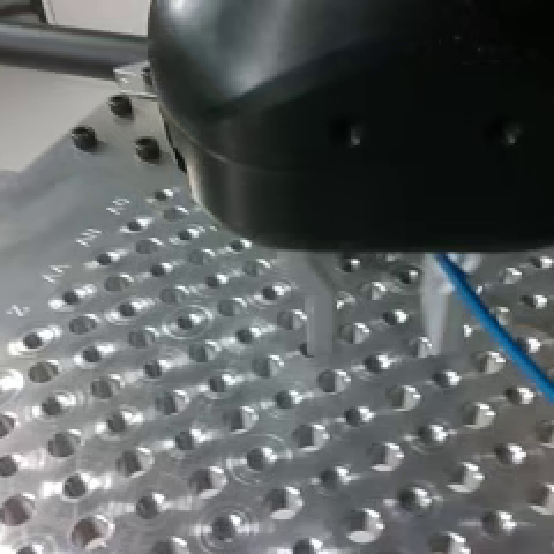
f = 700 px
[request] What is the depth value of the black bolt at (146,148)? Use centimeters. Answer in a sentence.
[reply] The camera is separated from the black bolt at (146,148) by 28.3 cm.
